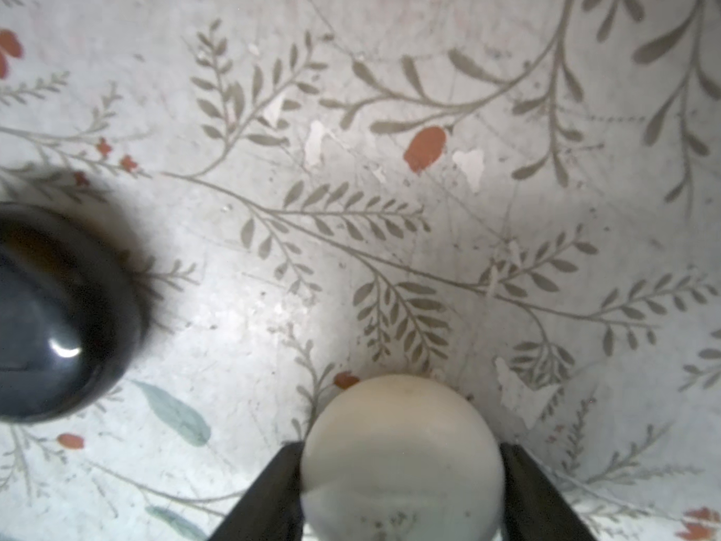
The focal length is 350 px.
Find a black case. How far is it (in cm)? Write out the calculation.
Pixel: (21, 314)
Opposite edges: (35, 206), (35, 422)
Size in pixels = 422 − 206 = 216 px
Actual size ≈ 4.7 cm
Depth = focal length × actual size / size in pixels = 350 × 4.7 / 216 = 7.6 cm
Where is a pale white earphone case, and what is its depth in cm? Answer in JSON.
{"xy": [402, 476], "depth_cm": 8.0}
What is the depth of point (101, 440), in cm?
10.7
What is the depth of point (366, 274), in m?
0.09
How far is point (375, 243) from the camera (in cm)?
8.9
